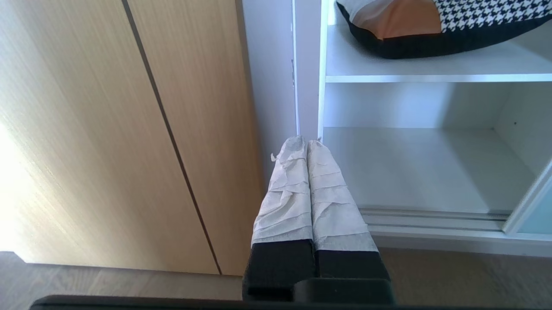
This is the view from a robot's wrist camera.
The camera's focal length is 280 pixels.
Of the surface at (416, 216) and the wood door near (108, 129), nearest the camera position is the wood door near (108, 129).
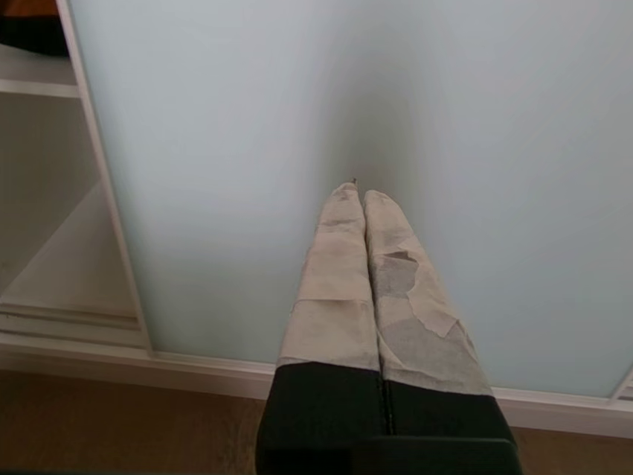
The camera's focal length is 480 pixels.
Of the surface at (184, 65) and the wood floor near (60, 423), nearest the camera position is the surface at (184, 65).
